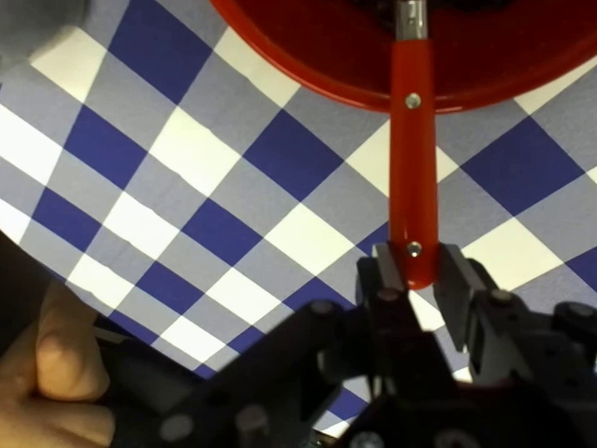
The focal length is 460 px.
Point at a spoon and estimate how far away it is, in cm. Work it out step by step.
Position in the image: (413, 149)
Endpoints: (389, 145), (435, 144)
Apparent span = √((435 − 389)² + (145 − 144)²) = 46 px
Actual span ≈ 1.6 cm
Distance from the camera = focal length × actual span / apparent span = 460 × 1.6 / 46 = 16.0 cm
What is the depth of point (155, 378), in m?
1.095
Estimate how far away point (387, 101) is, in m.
0.167
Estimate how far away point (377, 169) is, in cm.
24.6
